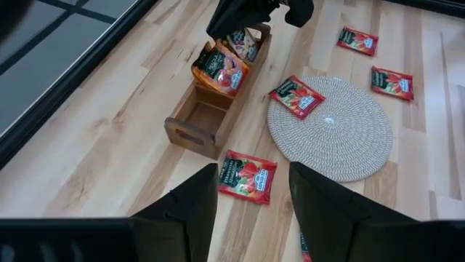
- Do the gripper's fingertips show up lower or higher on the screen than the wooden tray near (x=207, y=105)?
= Lower
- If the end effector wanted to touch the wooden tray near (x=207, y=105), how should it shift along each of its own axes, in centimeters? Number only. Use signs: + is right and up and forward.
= -5.4, -3.3, 27.9
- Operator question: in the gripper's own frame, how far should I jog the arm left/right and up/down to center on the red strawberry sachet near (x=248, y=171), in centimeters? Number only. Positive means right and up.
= 0.9, -11.0
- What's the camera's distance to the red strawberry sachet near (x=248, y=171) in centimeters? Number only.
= 33.5
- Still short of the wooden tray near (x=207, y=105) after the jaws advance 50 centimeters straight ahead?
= No
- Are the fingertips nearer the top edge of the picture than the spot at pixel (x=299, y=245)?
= Yes
